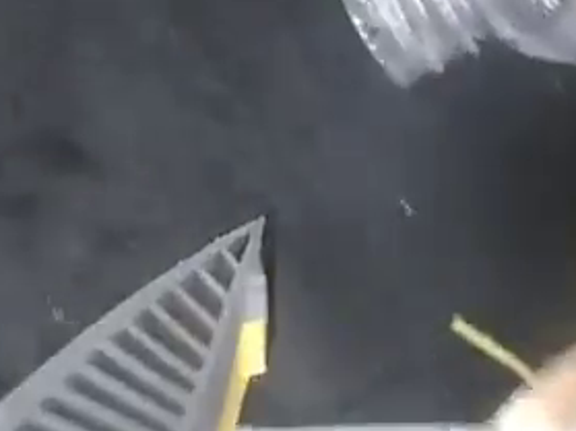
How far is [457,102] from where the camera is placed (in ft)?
0.562

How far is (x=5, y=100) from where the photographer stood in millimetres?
188

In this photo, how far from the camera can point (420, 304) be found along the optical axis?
0.627 ft

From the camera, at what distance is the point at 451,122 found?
173 mm

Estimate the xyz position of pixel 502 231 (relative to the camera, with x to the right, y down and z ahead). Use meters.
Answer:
(0.042, 0.003, 0.181)

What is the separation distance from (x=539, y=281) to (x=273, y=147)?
0.195ft

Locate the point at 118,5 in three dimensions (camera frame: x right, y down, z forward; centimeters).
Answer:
(-3.1, -3.9, 17.5)

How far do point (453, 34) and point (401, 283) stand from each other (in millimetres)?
54

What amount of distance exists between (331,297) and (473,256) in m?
0.031

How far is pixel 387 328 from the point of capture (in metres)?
0.195

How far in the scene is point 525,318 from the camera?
0.617 feet

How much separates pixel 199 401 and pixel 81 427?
0.042 ft

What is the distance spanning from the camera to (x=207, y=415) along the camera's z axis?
104 millimetres

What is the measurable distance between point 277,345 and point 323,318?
12 mm

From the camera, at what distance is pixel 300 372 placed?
0.203 m

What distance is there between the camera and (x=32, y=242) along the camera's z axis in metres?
0.200

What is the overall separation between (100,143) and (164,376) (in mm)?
92

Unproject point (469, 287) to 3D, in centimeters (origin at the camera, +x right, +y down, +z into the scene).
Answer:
(3.7, 1.5, 18.8)
